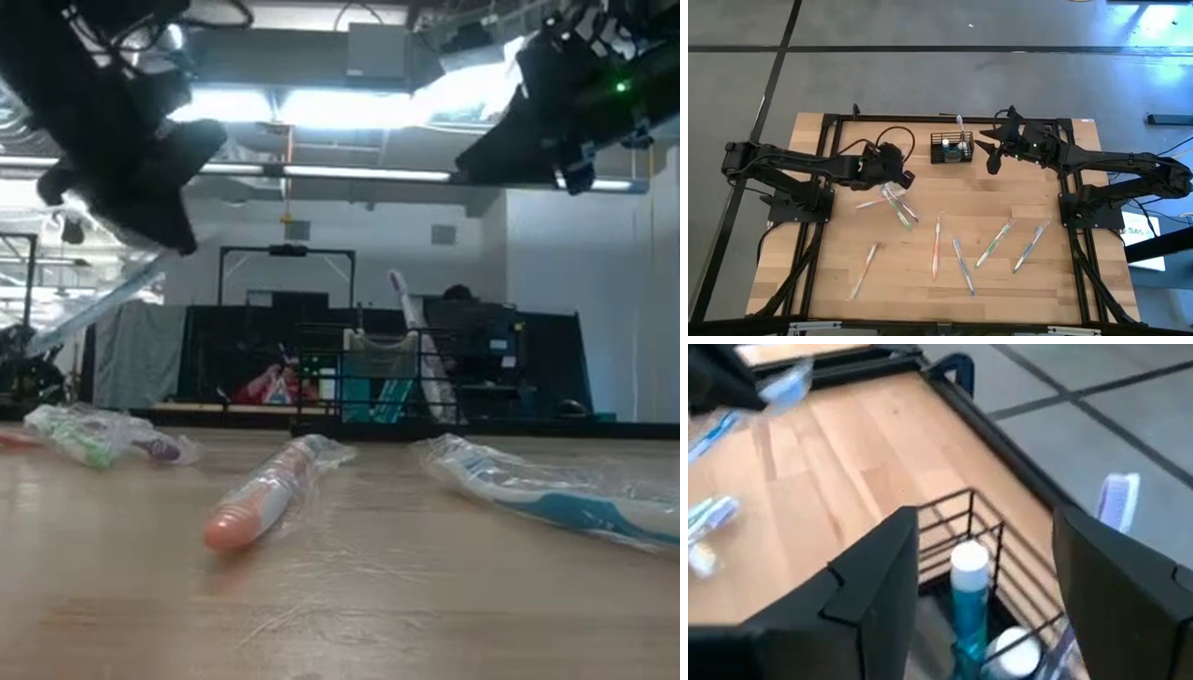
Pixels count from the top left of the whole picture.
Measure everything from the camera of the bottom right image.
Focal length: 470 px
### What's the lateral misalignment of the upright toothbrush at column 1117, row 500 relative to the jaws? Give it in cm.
My estimate is 7.3 centimeters to the right.

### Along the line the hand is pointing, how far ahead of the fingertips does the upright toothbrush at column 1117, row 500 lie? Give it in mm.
That'd be 108 millimeters.

